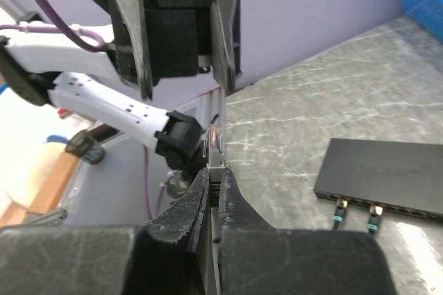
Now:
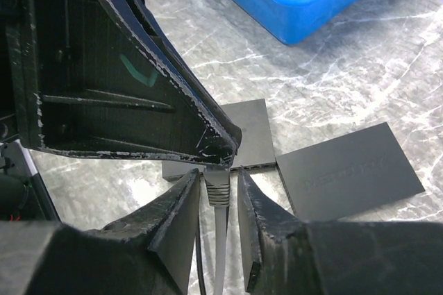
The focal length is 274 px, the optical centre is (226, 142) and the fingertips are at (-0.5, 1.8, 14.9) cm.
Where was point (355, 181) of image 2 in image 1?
out of view
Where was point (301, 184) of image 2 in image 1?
out of view
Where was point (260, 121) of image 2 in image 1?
[440, 166]
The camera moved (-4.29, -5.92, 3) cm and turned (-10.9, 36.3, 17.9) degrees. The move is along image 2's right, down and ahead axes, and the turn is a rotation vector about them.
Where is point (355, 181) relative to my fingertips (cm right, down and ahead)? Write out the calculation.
Match in image 1: out of view, so can't triangulate
Estimated depth ≈ 34.6 cm
Right of the camera = (x - centre x) × depth / focal length = (355 - 226) × 34.6 / 274 = 16.3 cm
Down from the camera = (y - centre y) × depth / focal length = (181 - 142) × 34.6 / 274 = 4.9 cm
Offset = (right, down, depth) - fingertips = (16.3, 4.9, 34.6) - (-0.5, 1.8, 14.9) = (16.8, 3.1, 19.7) cm
Is that point where the fingertips would close? no
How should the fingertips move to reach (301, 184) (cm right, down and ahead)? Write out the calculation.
Match in image 1: out of view, so can't triangulate
Estimated depth ≈ 35.4 cm
Right of the camera = (x - centre x) × depth / focal length = (301 - 226) × 35.4 / 274 = 9.7 cm
Down from the camera = (y - centre y) × depth / focal length = (184 - 142) × 35.4 / 274 = 5.4 cm
Offset = (right, down, depth) - fingertips = (9.7, 5.4, 35.4) - (-0.5, 1.8, 14.9) = (10.2, 3.6, 20.5) cm
Is that point where the fingertips would close? no
